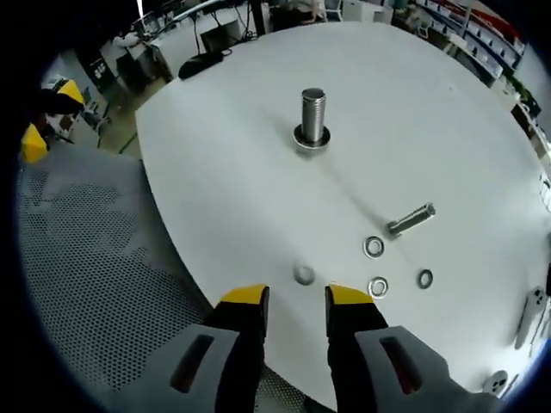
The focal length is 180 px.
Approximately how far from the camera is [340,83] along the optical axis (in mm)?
219

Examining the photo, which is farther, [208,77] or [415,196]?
[208,77]

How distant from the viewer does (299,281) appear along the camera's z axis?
13.5cm

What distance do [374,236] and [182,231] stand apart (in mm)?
177

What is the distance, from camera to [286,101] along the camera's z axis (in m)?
0.207

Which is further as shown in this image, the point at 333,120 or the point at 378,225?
the point at 333,120

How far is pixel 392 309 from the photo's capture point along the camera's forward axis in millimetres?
120

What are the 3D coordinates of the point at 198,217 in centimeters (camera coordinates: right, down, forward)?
(-8.8, 0.9, 16.1)

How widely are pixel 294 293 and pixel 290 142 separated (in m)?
0.144

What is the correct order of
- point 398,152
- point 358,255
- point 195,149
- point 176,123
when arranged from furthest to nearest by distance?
point 176,123 > point 195,149 > point 398,152 > point 358,255

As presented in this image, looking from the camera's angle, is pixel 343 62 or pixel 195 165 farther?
pixel 343 62

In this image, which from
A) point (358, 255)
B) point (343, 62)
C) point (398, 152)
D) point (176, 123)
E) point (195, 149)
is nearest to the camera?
point (358, 255)

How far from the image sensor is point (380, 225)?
0.477 feet

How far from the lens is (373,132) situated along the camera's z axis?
0.181m

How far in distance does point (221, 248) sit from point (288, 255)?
59 mm

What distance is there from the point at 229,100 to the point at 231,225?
18.6 centimetres

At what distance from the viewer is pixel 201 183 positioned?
0.569ft

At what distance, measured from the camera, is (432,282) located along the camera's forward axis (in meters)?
0.122

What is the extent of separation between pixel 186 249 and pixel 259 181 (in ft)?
0.318

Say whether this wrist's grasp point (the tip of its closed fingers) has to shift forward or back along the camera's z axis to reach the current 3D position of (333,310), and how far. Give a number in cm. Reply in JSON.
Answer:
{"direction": "back", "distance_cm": 5.3}

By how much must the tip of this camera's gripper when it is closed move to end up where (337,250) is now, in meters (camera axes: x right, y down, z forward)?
(0.028, -0.020, 0.014)

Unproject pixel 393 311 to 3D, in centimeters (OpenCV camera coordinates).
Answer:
(8.9, 8.9, 11.9)

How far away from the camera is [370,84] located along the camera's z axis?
21.7 cm

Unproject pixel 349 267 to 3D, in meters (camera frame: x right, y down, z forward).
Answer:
(0.048, 0.048, 0.136)

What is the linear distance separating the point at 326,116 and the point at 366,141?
5.5 cm

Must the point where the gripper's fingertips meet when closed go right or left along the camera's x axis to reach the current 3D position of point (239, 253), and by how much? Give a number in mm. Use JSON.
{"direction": "left", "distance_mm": 53}

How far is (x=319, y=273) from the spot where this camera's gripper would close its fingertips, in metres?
0.016
